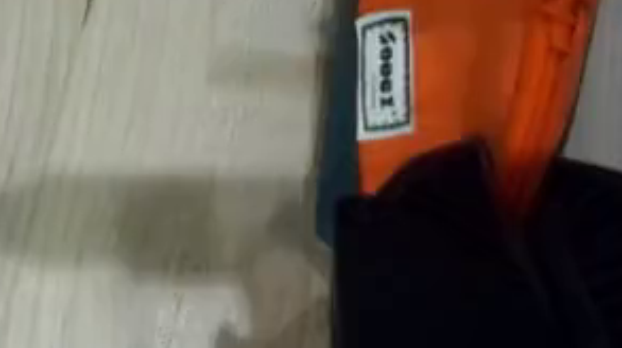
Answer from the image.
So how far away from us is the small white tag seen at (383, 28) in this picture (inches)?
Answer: 8.3 in.
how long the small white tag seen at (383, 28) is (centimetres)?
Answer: 3.4 cm.
